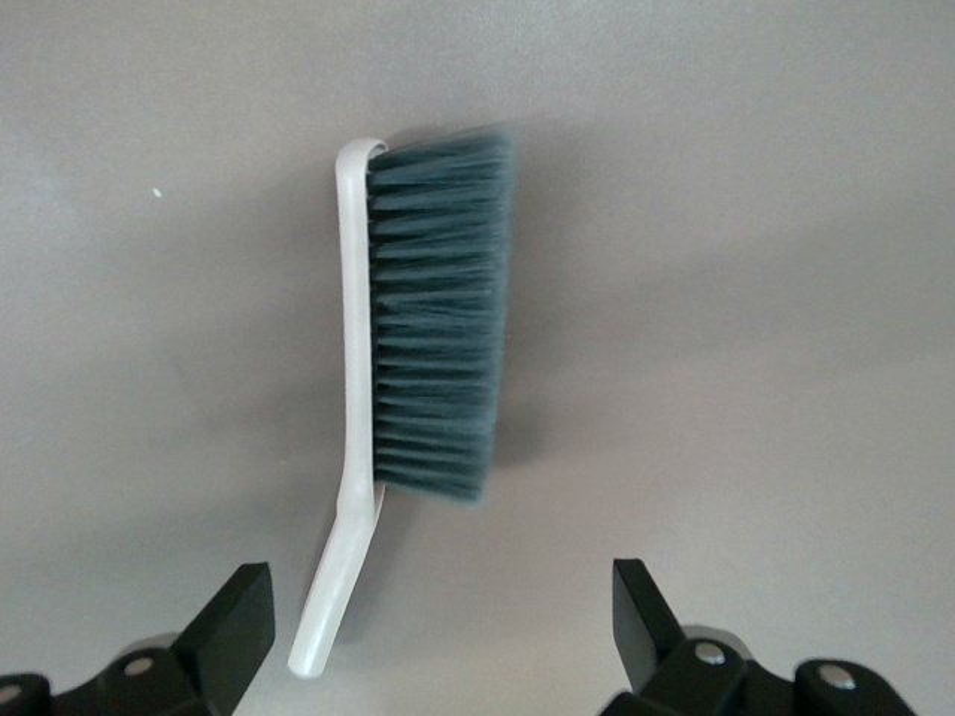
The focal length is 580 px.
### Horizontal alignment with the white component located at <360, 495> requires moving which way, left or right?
Confirmed: left.

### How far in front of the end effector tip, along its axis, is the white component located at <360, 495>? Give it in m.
0.079 meters in the pointing direction.

